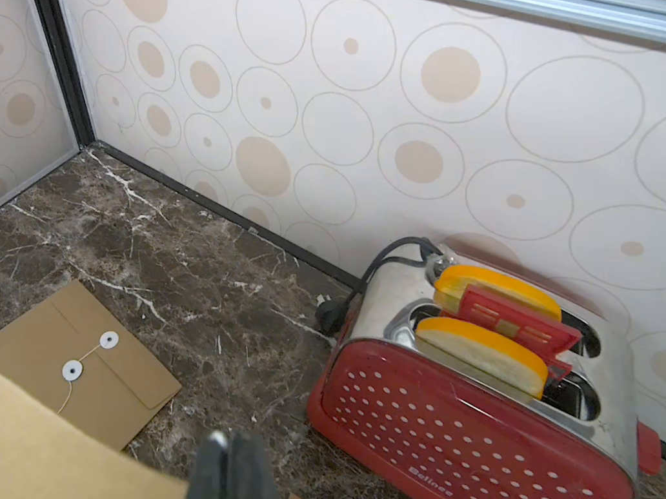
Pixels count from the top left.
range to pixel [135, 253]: 65.6 cm.
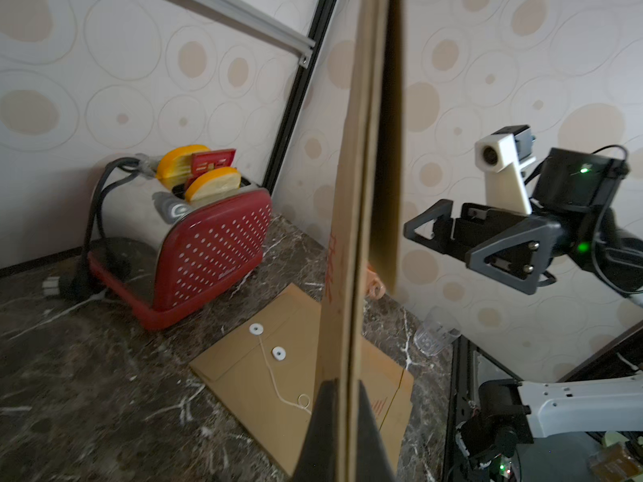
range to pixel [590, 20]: 47.3 cm.
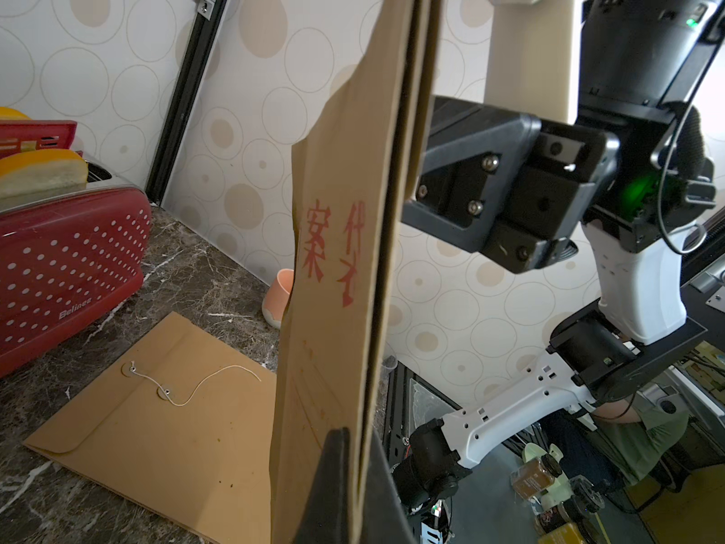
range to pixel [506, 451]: 80.5 cm.
